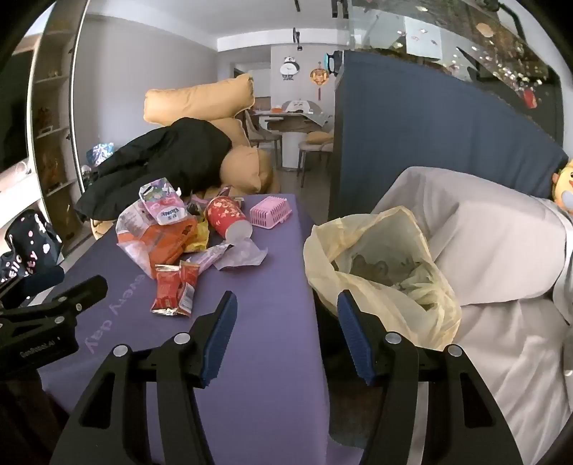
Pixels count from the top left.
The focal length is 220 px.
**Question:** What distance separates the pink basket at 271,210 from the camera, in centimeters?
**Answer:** Somewhere near 42.1 cm.

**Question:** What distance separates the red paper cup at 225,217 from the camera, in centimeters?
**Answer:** Somewhere near 36.0 cm.

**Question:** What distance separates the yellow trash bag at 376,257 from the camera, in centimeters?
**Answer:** Somewhere near 39.7 cm.

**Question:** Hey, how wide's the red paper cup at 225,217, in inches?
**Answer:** roughly 2.2 in

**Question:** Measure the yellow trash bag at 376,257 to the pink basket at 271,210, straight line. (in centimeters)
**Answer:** Best guess: 22.0 cm.

